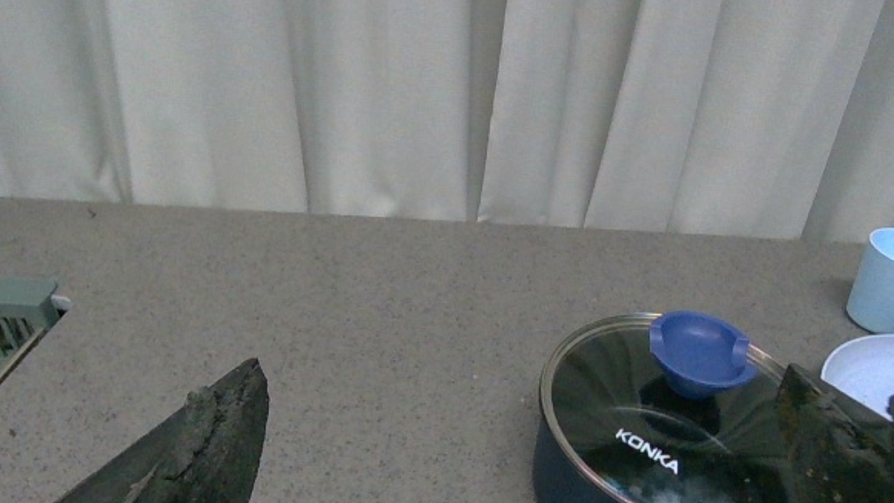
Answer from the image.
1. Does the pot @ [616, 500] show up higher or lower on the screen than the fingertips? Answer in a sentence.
The pot @ [616, 500] is lower in the photo.
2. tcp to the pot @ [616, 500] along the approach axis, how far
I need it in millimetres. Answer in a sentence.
The pot @ [616, 500] lies ahead of the gripper tips, along the gripper axis, by 134 mm.
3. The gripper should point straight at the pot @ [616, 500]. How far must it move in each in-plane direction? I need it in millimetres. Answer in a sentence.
You point straight at the pot @ [616, 500] after moving 70 mm right and 191 mm down.
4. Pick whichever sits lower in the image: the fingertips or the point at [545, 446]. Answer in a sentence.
In the image, the point at [545, 446] appears lower than the fingertips.
